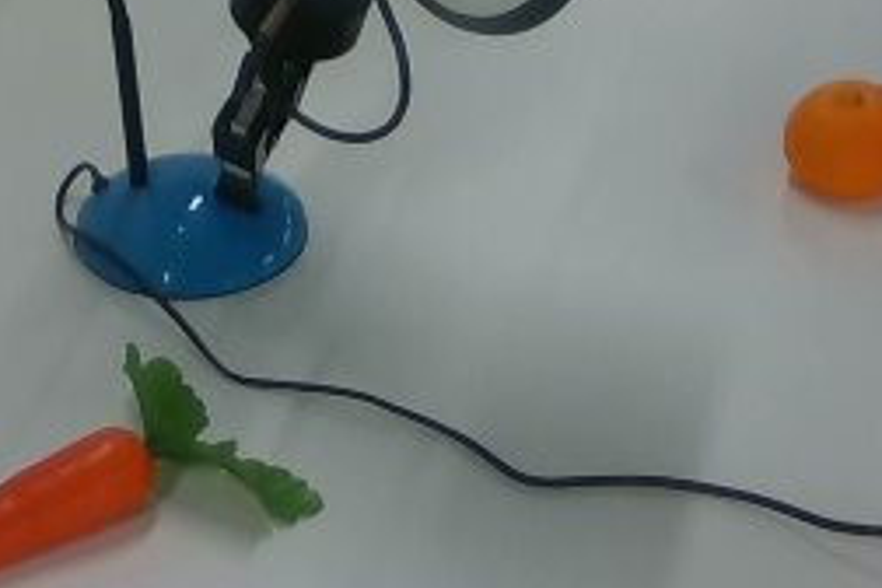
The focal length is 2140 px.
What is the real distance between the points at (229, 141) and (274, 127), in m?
0.044
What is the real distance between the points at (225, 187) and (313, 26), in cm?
14.1
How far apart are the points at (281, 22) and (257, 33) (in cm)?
1.7
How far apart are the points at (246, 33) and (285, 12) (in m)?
0.030
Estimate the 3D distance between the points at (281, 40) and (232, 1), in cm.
3.8
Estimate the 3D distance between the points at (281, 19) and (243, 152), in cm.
8.0
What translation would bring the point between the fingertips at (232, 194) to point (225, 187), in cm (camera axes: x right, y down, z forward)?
-0.4, -0.3, -2.1
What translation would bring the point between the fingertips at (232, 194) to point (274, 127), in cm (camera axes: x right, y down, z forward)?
2.3, -3.4, -6.1
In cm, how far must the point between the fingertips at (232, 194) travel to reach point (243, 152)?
9.2
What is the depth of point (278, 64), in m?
1.136
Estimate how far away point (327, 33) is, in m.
1.124
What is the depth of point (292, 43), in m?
1.126
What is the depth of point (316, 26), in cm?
111.8
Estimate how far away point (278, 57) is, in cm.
113.4
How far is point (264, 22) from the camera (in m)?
1.125
